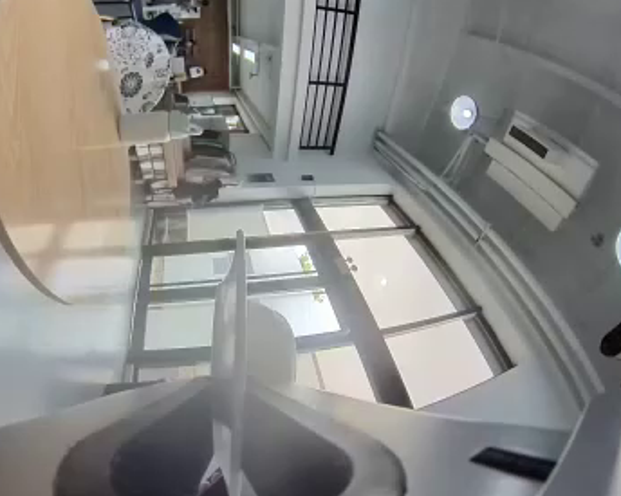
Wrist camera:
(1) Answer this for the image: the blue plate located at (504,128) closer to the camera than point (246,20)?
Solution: I can't answer that: there isn't a blue plate in the photo.
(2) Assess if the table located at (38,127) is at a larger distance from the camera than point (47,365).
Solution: No.
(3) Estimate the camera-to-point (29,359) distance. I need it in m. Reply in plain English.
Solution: Looks like 0.85 meters.
